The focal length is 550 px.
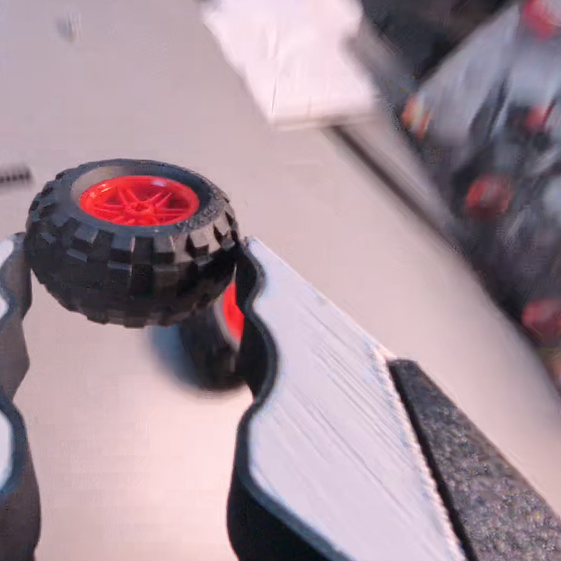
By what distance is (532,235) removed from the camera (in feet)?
1.323

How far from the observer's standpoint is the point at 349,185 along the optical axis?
385 mm

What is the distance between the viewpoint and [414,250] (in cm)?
39.0

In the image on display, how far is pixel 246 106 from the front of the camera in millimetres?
364

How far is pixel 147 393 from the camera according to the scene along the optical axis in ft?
0.706

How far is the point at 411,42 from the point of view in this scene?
3.560 feet

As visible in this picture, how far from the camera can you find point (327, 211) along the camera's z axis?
0.356 metres

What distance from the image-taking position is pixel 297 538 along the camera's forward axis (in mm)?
68
